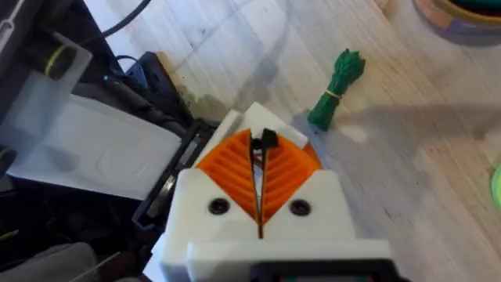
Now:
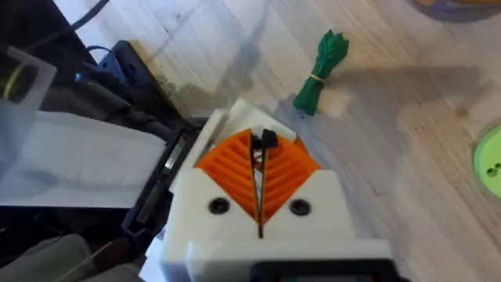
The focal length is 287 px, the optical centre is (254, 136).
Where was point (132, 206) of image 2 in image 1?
[144, 199]
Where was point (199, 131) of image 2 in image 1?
[213, 131]
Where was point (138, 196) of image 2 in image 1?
[150, 189]
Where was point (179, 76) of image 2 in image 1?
[199, 87]
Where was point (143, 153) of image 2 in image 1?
[159, 147]
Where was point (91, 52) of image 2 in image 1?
[119, 61]
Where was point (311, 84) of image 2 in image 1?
[326, 99]
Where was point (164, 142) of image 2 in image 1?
[179, 138]
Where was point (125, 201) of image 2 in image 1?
[138, 193]
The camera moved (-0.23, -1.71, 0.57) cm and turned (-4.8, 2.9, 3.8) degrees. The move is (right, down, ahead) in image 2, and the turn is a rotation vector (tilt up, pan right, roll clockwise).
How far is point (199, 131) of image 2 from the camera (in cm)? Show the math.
Same point in image 1: (213, 131)
Lens distortion: small
Without the rotation = (213, 131) rotated by (4.8, -2.9, -3.8) degrees = (197, 110)
Parallax in y = 110 - 131 = -21 px
Pixels from centre = 110 - 136 = -26 px
Depth = (focal length · move down - pixels from centre · move ahead) / parallax = (287 · (-1.71) - (-26) · 0.57) / (-21) = (-490.77 - (-14.82)) / (-21) = -475.95 / (-21) = 22.7 cm
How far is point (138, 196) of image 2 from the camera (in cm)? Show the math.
Same point in image 1: (150, 189)
Lens distortion: small
Without the rotation = (150, 189) rotated by (4.8, -2.9, -3.8) degrees = (138, 173)
Parallax in y = 173 - 196 = -23 px
Pixels from centre = 173 - 136 = 37 px
Depth = (focal length · move down - pixels from centre · move ahead) / parallax = (287 · (-1.71) - 37 · 0.57) / (-23) = (-490.77 - 21.09) / (-23) = -511.86 / (-23) = 22.3 cm
